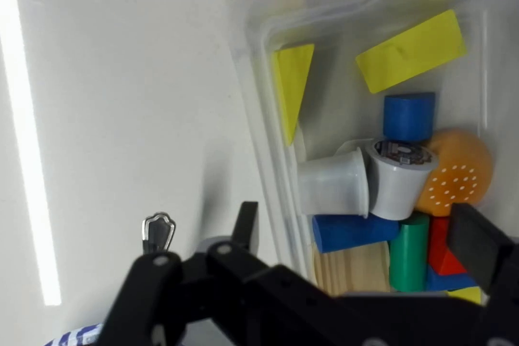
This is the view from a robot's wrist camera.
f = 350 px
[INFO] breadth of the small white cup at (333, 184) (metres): 0.047
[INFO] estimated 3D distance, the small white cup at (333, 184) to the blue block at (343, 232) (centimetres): 3.9
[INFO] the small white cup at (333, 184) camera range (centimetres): 24.4
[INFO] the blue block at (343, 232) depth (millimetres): 256
